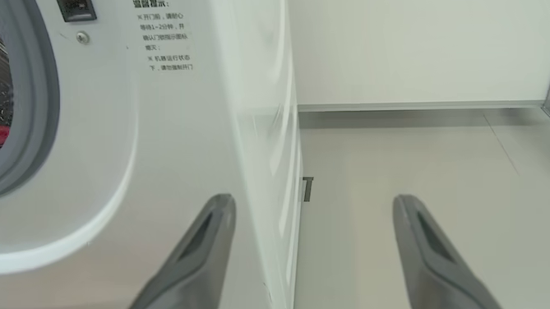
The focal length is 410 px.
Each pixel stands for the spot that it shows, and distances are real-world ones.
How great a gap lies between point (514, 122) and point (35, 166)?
3.318 ft

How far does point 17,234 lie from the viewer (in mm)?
393

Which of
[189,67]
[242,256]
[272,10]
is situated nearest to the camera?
[189,67]

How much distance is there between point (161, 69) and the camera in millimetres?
279

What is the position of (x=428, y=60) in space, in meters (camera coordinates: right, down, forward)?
(0.328, -0.202, 0.868)

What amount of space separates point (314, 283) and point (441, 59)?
1.833ft

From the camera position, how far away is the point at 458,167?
840 millimetres

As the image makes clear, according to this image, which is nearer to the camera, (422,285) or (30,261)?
(422,285)

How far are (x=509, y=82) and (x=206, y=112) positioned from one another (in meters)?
0.82

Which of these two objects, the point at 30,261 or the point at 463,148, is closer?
the point at 30,261

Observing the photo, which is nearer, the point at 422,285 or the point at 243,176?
the point at 422,285

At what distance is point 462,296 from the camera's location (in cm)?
7.6

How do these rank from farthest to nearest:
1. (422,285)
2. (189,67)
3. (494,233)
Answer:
(494,233) > (189,67) > (422,285)

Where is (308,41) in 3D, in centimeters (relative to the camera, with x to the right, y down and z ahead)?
(7.0, -23.7, 87.4)

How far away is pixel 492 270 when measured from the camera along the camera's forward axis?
1.948 feet

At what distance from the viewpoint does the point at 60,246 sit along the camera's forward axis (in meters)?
0.38

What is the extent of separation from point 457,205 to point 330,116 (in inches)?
18.24

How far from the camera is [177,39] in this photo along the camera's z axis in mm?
268

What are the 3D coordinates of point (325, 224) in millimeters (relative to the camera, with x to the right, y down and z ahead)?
(93, 130, 734)

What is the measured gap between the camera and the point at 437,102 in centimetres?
91.4

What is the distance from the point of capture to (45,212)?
376mm

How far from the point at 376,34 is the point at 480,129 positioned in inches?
14.24

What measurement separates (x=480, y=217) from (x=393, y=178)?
0.19 meters
